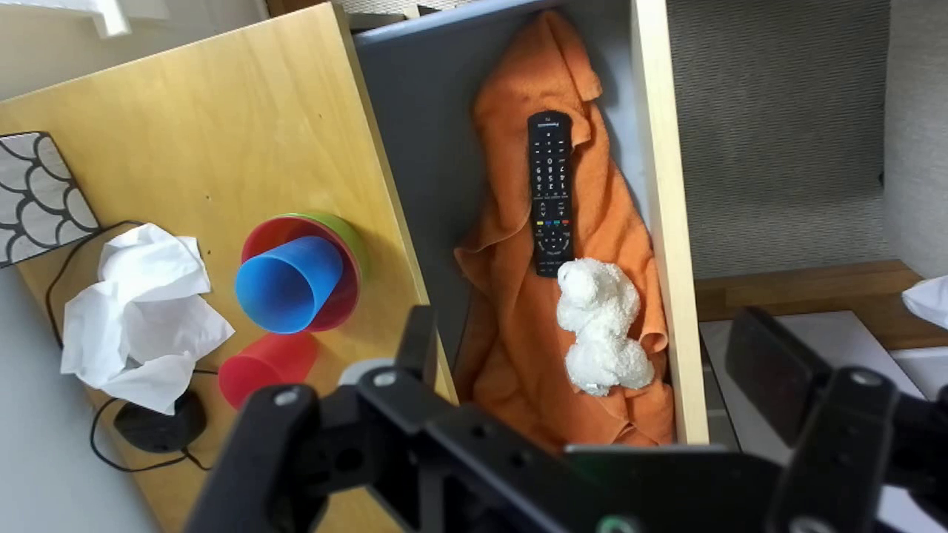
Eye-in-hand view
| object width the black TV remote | 50 mm |
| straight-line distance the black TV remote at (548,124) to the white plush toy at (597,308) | 229 mm |
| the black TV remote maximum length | 209 mm |
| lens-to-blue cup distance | 508 mm |
